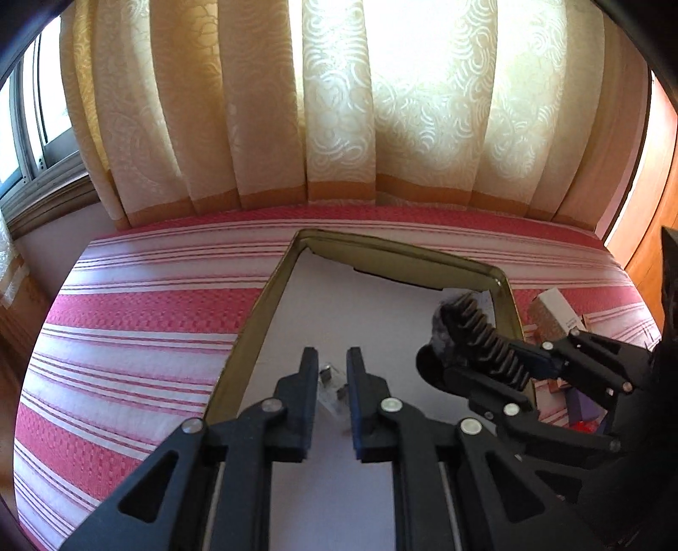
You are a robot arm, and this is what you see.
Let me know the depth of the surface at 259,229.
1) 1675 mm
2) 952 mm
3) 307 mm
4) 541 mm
3
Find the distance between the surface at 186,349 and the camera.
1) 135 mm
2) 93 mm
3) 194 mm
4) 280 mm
3
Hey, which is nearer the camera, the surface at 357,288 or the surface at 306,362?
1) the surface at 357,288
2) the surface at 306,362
2
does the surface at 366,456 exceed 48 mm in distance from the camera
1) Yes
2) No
1
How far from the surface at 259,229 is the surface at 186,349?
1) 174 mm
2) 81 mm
1
